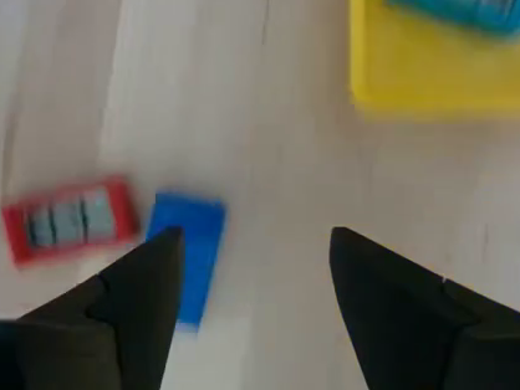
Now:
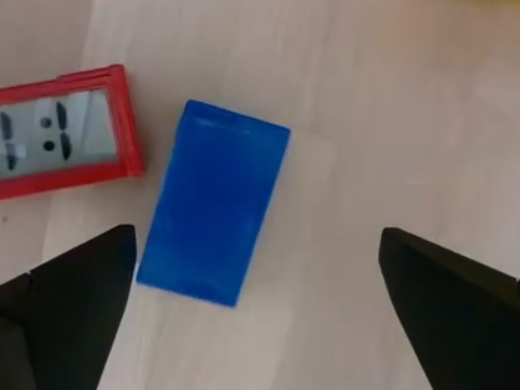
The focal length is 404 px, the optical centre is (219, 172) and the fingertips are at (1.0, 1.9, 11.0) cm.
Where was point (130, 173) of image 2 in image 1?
[121, 239]
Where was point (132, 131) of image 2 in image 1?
[123, 213]
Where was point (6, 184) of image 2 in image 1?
[52, 249]
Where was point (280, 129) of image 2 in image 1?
[219, 206]
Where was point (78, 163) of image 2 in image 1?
[92, 235]
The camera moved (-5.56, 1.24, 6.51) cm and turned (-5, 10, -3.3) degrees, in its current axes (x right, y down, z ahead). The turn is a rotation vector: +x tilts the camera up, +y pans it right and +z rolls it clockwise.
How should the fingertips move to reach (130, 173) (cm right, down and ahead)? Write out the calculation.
Same point in image 1: (121, 239)
Lens distortion: small
Corrected for the turn = (121, 239) rotated by (5, -10, 3.3) degrees = (41, 198)
Parallax in x = 41 - 130 = -89 px
Pixels from centre = 41 - 219 = -178 px
Depth = (focal length · move right - pixels from centre · move ahead) / parallax = (404 · (-5.56) - (-178) · 6.51) / (-89) = (-2246.24 - (-1158.78)) / (-89) = -1087.46 / (-89) = 12.2 cm
Right of the camera = (x - centre x) · depth / focal length = (130 - 219) · 12.2 / 404 = -2.7 cm
Down from the camera = (y - centre y) · depth / focal length = (173 - 172) · 12.2 / 404 = 0.0 cm
Offset = (right, down, depth) - fingertips = (-2.7, 0.0, 12.2) - (1.0, 1.9, 11.0) = (-3.7, -1.9, 1.2) cm
Would closing now pinch that exact spot? no
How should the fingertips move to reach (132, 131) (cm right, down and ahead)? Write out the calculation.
Same point in image 1: (123, 213)
Lens distortion: small
Corrected for the turn = (123, 213) rotated by (5, -10, 3.3) degrees = (44, 171)
Parallax in x = 44 - 132 = -88 px
Pixels from centre = 44 - 219 = -175 px
Depth = (focal length · move right - pixels from centre · move ahead) / parallax = (404 · (-5.56) - (-175) · 6.51) / (-88) = (-2246.24 - (-1139.25)) / (-88) = -1106.99 / (-88) = 12.6 cm
Right of the camera = (x - centre x) · depth / focal length = (132 - 219) · 12.6 / 404 = -2.7 cm
Down from the camera = (y - centre y) · depth / focal length = (131 - 172) · 12.6 / 404 = -1.3 cm
Offset = (right, down, depth) - fingertips = (-2.7, -1.3, 12.6) - (1.0, 1.9, 11.0) = (-3.7, -3.2, 1.6) cm
Would closing now pinch that exact spot? no
